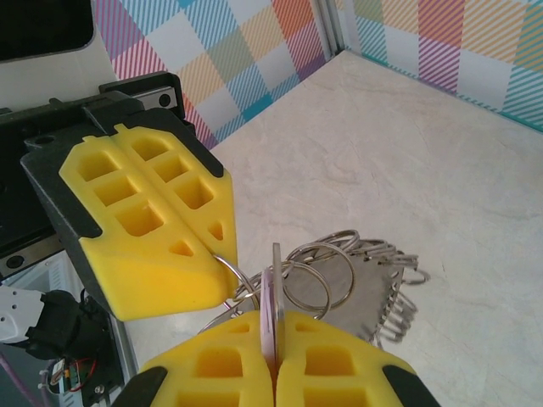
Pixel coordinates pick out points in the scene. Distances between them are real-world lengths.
The point at [388, 214] lies at a distance from the point at [516, 77] of about 27.5 centimeters.
Relative to the camera, the point at [529, 144] sits at a depth of 48.9 centimeters.
The point at [388, 214] appears at a camera distance of 51.2 centimeters.
From the camera's viewpoint, the closer of the point at [213, 163] and the point at [516, 77] is the point at [213, 163].
The point at [265, 52] lies at roughly 76.4 centimeters from the camera.
